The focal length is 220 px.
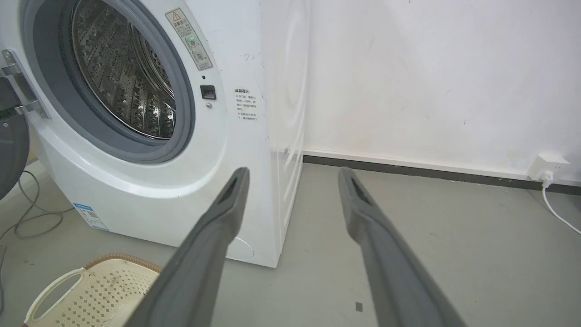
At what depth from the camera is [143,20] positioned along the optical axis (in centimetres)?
30.2

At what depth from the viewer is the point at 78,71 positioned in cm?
47.9

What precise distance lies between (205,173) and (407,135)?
73.0 centimetres

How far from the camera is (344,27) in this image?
685 mm

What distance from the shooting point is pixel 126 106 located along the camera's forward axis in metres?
0.694

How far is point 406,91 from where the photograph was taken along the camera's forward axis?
0.749 metres

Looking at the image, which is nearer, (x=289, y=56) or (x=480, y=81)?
(x=289, y=56)

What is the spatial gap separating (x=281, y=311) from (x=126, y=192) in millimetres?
465

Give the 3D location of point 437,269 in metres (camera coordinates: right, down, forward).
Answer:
(0.410, 0.296, 0.603)

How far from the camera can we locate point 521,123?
2.396 feet

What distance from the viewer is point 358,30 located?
68.1 cm

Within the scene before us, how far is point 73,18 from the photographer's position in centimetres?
41.9

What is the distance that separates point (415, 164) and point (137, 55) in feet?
3.545

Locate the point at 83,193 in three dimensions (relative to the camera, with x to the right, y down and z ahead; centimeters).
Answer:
(-54.1, 8.2, 57.3)

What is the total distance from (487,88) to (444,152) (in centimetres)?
25.0

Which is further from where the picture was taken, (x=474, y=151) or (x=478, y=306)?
(x=474, y=151)

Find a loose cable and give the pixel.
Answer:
[32, 218]

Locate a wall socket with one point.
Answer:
(549, 163)

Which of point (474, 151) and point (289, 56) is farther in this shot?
point (474, 151)
